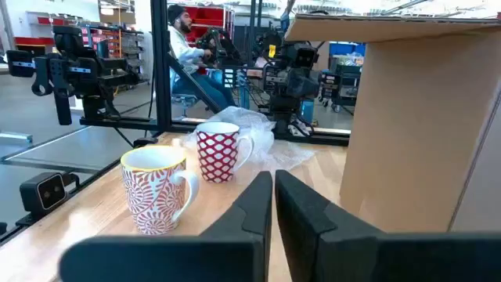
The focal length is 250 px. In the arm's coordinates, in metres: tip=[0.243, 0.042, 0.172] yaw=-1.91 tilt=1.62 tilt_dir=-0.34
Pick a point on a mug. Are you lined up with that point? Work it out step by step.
Mug: pixel (155, 173)
Where the gripper would land, going straight down: below the picture
Error right in the picture ≈ -0.123 m
Error up in the picture ≈ 0.190 m
Picture right, in the arm's axes = (cos(yaw), sin(yaw)) = (cos(-1.91), sin(-1.91)) = (-0.333, -0.943)
Picture up, in the arm's axes = (-sin(yaw), cos(yaw)) = (0.943, -0.333)
Move = error right × picture right + error up × picture up = -0.123 × (-0.333, -0.943) + 0.190 × (0.943, -0.333) = (0.220, 0.053) m
New position = tip + move = (0.243, 0.042) + (0.220, 0.053) = (0.463, 0.095) m
Length of the move = √(0.220² + 0.053²) = 0.226 m
Lined up (within 0.02 m)? 0.226 ≥ 0.02, so no
